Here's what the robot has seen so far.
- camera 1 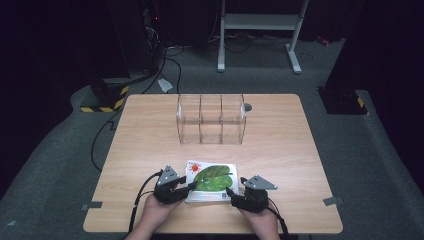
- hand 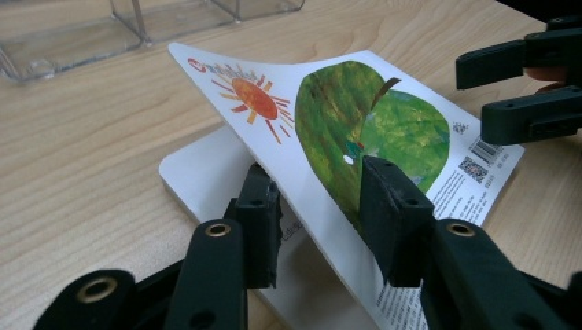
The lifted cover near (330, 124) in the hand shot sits 14.2 cm from the camera.
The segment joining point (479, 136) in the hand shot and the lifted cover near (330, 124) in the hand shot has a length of 11.4 cm.
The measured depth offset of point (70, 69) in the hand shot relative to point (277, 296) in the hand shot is 6.7 cm.
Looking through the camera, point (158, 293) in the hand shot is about 6.2 cm away.
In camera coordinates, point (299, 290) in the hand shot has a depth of 12.5 cm.
